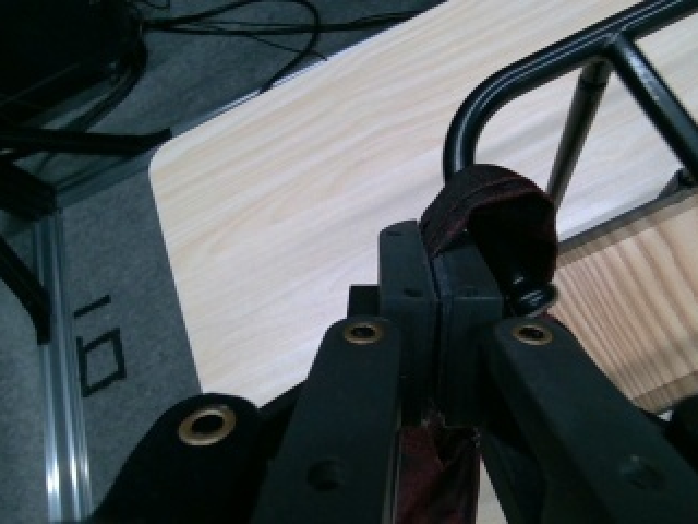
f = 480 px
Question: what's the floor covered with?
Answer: the floor has a grey carpet on it.

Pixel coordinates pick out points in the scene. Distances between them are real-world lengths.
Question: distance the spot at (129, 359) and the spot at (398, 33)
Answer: approx 96.1 cm

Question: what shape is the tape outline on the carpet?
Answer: roughly a square

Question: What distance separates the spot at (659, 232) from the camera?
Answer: It's roughly 25.7 cm from the lens.

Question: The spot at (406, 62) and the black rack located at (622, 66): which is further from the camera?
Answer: The spot at (406, 62), it's more distant.

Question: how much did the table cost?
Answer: i can't tell its price from a photo.

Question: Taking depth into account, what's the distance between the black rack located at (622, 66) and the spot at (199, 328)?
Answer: About 29.6 cm, straight-line.

